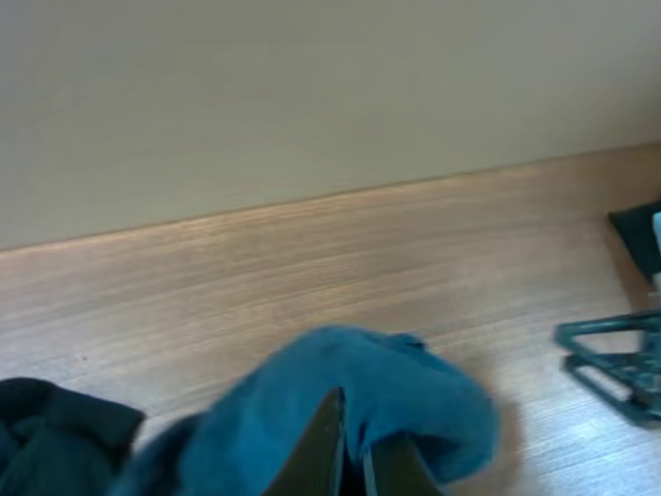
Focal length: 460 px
From the camera, how far is the spot at pixel <87, 303>?
Seen from the camera, the spot at pixel <87, 303> lies at a depth of 53.1 centimetres.
Please report the distance between the lens and the spot at pixel <331, 475>.
The z-distance from the camera to the spot at pixel <331, 475> is 6.1 centimetres.
Depth order question: does the spot at pixel <263, 207> come after the spot at pixel <338, 119> going away from the camera? Return a boolean.
True
What's the distance from my viewpoint to the spot at pixel <439, 291>?
The camera's distance to the spot at pixel <439, 291> comes out to 56.9 centimetres.
need distance the spot at pixel <494, 32> to the spot at pixel <331, 475>
The 3D distance between the spot at pixel <494, 32> and the spot at pixel <331, 475> comes to 50.5 centimetres.
